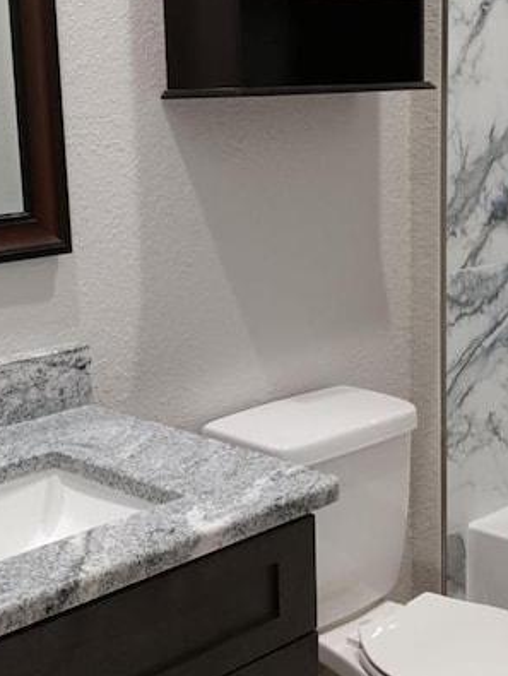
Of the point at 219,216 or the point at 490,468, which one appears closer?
the point at 219,216

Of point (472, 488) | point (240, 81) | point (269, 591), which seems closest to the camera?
point (269, 591)

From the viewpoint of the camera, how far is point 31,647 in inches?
49.7

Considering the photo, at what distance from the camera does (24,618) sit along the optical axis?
1240 mm

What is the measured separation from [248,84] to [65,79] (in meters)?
0.36

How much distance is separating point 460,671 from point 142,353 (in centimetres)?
74

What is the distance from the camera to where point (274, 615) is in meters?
1.55

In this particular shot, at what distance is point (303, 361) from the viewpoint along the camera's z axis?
232 centimetres

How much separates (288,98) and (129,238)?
460 mm

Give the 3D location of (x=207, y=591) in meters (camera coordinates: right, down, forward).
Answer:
(-0.06, 0.31, 1.45)

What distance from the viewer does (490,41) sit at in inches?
97.6

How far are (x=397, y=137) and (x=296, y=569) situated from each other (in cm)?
117

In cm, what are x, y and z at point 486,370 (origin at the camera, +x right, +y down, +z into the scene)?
(51, 7, 262)

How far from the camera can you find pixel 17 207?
1796 millimetres

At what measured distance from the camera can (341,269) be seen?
2.37 meters

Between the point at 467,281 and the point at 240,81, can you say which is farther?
the point at 467,281

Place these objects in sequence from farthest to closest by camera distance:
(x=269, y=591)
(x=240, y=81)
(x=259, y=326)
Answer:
1. (x=259, y=326)
2. (x=240, y=81)
3. (x=269, y=591)

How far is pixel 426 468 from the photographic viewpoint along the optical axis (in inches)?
101

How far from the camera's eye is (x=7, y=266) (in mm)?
1800

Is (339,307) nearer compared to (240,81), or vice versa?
(240,81)

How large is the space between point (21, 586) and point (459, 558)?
1.55 metres

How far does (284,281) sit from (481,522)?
2.56 feet

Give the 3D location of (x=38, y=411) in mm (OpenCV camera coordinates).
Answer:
(-340, 115, 1853)
